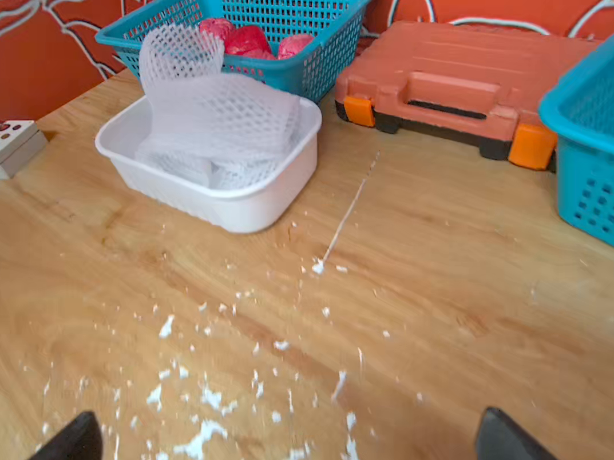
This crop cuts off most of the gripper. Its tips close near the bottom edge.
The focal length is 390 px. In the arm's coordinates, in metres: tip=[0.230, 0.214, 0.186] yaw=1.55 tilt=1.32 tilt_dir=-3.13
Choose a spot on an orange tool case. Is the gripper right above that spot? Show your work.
Orange tool case: at (468, 80)
Going straight down, the gripper lands: below the image
Error right in the image ≈ 0.178 m
Error up in the image ≈ 0.367 m
Image right, in the arm's axes = (cos(yaw), sin(yaw)) = (cos(1.55), sin(1.55)) = (0.021, 1.000)
Image up, in the arm's axes = (-sin(yaw), cos(yaw)) = (-1.000, 0.021)
Move = error right × image right + error up × image up = 0.178 × (0.021, 1.000) + 0.367 × (-1.000, 0.021) = (-0.363, 0.186) m
Target = tip + move = (0.230, 0.214) + (-0.363, 0.186) = (-0.133, 0.400) m
Length of the move = √((-0.363)² + 0.186²) = 0.408 m
Lined up (within 0.02 m)? 0.408 ≥ 0.02, so no
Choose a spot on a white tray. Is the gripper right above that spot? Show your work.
White tray: at (247, 209)
Going straight down, the gripper lands: below the image
Error right in the image ≈ -0.060 m
Error up in the image ≈ 0.230 m
Image right, in the arm's axes = (cos(yaw), sin(yaw)) = (cos(1.55), sin(1.55)) = (0.021, 1.000)
Image up, in the arm's axes = (-sin(yaw), cos(yaw)) = (-1.000, 0.021)
Move = error right × image right + error up × image up = -0.060 × (0.021, 1.000) + 0.230 × (-1.000, 0.021) = (-0.231, -0.055) m
Target = tip + move = (0.230, 0.214) + (-0.231, -0.055) = (-0.001, 0.159) m
Length of the move = √((-0.231)² + (-0.055)²) = 0.237 m
Lined up (within 0.02 m)? 0.237 ≥ 0.02, so no
